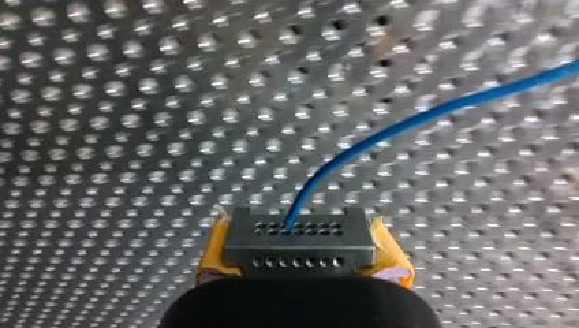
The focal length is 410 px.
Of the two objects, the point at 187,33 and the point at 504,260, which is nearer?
the point at 187,33

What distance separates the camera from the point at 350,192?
0.797 feet

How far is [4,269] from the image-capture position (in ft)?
1.14

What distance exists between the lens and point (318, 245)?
11.1 cm

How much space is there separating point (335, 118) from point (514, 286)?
0.17 metres

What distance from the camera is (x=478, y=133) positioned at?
0.21 metres

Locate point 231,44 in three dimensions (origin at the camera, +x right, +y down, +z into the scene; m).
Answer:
(-0.029, -0.063, 0.196)

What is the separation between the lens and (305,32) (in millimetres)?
188

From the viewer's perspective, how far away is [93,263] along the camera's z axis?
12.77 inches

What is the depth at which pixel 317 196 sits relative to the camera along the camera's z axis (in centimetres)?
24.9

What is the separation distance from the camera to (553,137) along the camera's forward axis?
204mm

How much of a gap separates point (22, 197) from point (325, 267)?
26.2 centimetres

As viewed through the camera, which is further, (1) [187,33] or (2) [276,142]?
(2) [276,142]

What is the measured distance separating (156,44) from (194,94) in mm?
30

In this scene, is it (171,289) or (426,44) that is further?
(171,289)

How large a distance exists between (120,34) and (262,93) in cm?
7.4

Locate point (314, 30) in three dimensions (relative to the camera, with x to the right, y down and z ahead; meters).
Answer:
(0.011, -0.066, 0.187)
